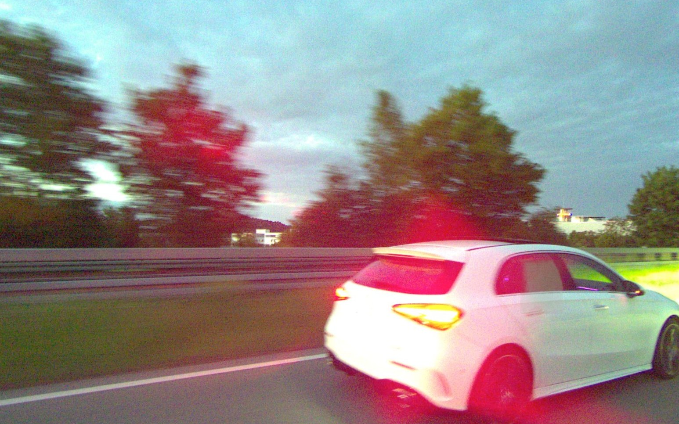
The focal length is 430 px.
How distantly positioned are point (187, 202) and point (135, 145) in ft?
15.2

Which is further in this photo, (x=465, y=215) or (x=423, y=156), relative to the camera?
(x=465, y=215)

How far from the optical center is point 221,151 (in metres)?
19.3

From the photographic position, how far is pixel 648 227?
4755 cm

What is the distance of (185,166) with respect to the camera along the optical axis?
1914 cm

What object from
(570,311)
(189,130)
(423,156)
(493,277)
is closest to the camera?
(493,277)

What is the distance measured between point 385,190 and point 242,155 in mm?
9740

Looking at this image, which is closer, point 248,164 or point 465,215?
point 248,164

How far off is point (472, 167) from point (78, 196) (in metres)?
21.3

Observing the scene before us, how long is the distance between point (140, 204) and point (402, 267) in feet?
60.9

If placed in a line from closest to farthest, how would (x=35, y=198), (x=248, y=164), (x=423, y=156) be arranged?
(x=35, y=198) < (x=248, y=164) < (x=423, y=156)

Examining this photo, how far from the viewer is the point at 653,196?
49567 millimetres

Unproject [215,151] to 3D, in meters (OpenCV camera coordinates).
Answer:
(-5.44, -2.55, 19.04)

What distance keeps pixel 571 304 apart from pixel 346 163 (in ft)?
70.6

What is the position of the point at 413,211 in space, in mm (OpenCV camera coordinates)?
(4646, -36, 27432)

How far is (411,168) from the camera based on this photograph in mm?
26744

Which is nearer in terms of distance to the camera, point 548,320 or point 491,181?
point 548,320

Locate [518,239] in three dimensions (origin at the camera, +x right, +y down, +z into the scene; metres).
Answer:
(13.12, 1.98, 31.91)

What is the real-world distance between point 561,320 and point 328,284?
85.7 inches

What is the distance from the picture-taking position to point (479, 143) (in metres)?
26.7

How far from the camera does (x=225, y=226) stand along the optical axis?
20505 mm

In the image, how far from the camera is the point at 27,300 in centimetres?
627

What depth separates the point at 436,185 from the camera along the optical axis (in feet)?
89.7
